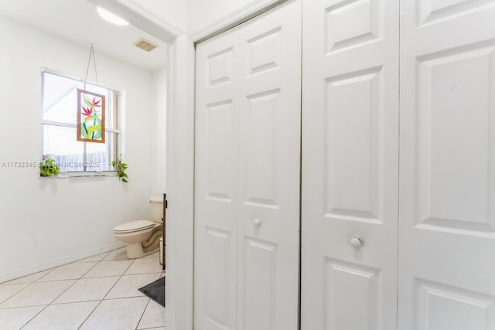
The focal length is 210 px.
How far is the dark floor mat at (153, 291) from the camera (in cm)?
193.2
